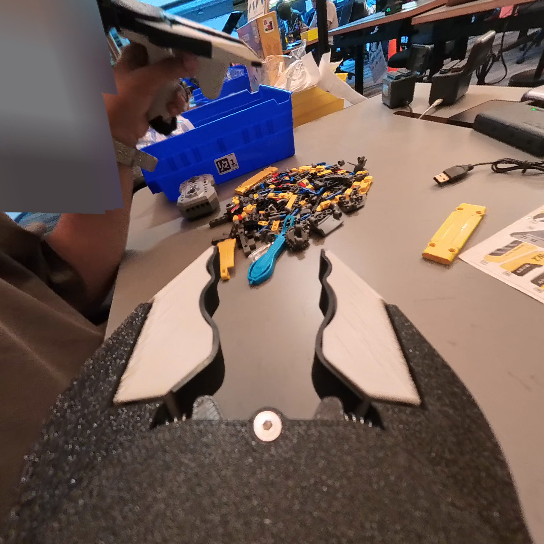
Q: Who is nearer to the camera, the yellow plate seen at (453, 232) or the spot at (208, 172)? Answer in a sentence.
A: Comparing the yellow plate seen at (453, 232) with the spot at (208, 172), the nearer to the camera is the yellow plate seen at (453, 232).
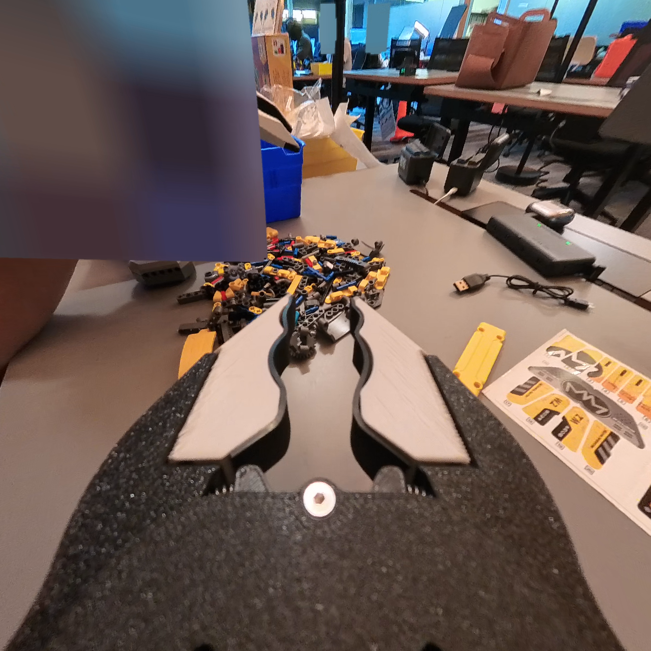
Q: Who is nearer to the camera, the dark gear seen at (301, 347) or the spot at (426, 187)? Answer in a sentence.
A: Comparing the dark gear seen at (301, 347) with the spot at (426, 187), the nearer to the camera is the dark gear seen at (301, 347).
